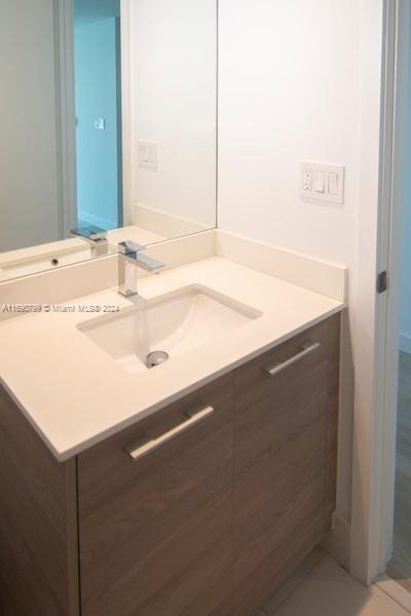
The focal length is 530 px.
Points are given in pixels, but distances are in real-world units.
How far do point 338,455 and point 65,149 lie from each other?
1.18m

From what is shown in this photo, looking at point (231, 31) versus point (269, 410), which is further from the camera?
point (231, 31)

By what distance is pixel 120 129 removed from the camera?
5.16 ft

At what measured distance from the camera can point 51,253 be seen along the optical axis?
1420 millimetres

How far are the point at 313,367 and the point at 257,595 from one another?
615 mm

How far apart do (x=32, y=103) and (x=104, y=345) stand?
63 centimetres

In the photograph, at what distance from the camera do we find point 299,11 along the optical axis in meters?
1.41

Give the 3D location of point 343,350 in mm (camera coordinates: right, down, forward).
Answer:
(395, 122, 1509)

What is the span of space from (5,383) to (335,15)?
118 centimetres

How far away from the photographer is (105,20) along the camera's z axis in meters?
1.45

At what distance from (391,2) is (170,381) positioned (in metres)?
1.02

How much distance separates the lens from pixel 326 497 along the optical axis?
1.59 metres

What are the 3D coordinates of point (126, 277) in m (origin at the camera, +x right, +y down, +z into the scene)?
(-0.22, -0.09, 1.51)

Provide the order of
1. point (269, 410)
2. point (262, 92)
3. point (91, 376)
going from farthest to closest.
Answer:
point (262, 92) → point (269, 410) → point (91, 376)

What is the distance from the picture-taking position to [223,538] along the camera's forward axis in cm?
123

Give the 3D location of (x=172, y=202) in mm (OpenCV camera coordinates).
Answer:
(-112, -354, 1773)

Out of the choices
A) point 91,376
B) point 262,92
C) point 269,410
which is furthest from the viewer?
point 262,92

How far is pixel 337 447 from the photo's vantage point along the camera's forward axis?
5.23 feet

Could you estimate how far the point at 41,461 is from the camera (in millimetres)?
989

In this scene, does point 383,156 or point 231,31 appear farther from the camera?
point 231,31

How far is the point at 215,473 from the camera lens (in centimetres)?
117

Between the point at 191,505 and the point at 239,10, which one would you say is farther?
the point at 239,10

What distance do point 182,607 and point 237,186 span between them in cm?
120
